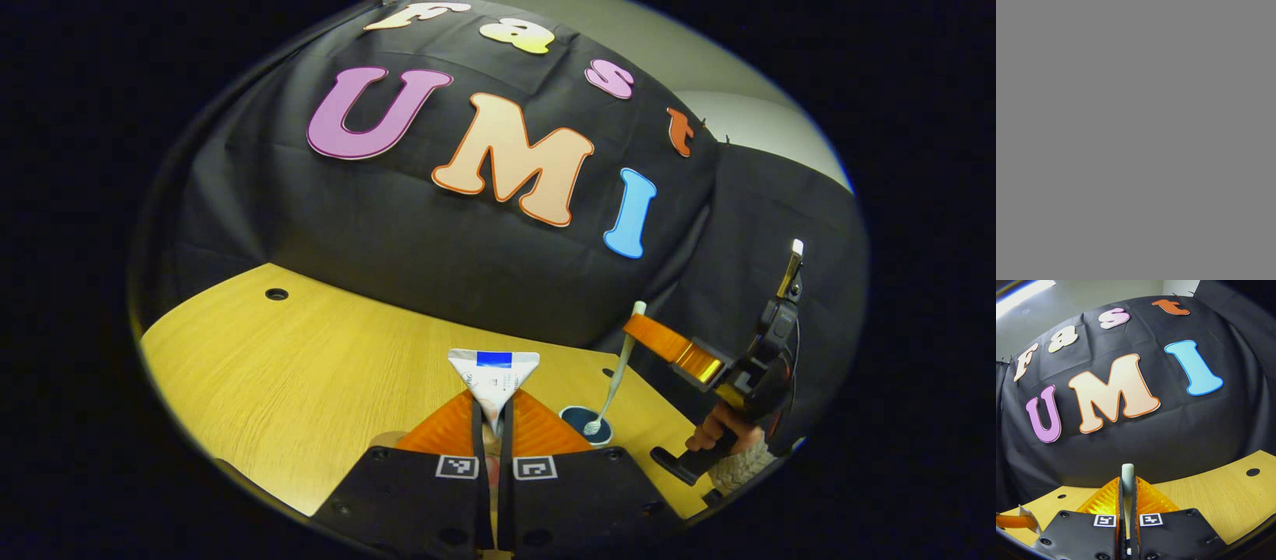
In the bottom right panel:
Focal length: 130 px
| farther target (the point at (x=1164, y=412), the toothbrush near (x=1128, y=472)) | point at (x=1164, y=412) |
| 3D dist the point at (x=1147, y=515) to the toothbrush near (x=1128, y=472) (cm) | 7.4 |
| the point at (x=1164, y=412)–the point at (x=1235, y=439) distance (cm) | 34.9 |
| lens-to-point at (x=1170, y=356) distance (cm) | 49.9 |
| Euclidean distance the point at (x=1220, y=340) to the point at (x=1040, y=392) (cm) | 101.7 |
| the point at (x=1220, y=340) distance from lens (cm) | 43.1 |
